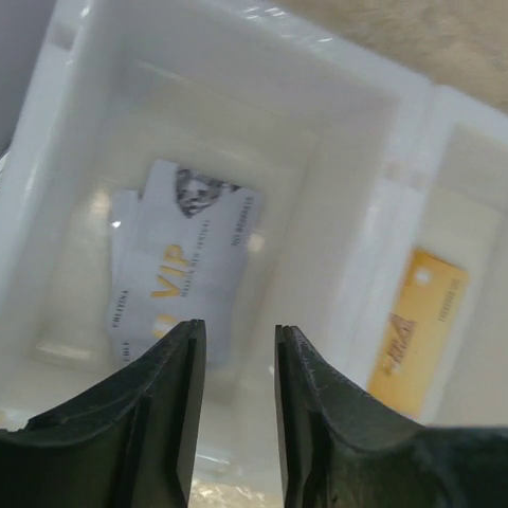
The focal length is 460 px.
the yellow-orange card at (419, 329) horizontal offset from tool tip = 9.4 centimeters right.
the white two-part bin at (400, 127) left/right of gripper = Right.
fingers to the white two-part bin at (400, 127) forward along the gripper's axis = 5.7 centimeters.
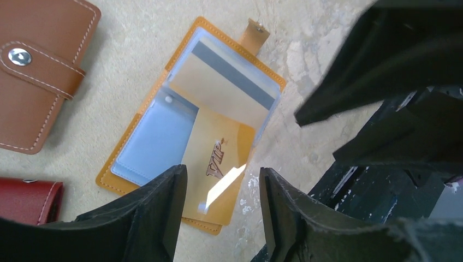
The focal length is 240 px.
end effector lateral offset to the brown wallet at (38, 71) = 11.0 centimeters left.
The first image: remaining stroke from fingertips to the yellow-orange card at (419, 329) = 5.7 centimeters.
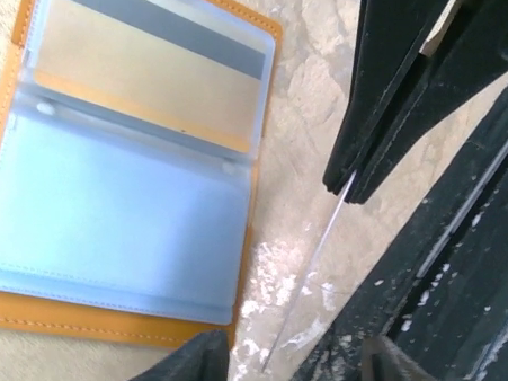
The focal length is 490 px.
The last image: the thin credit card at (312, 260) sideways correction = 0.4 centimeters right.
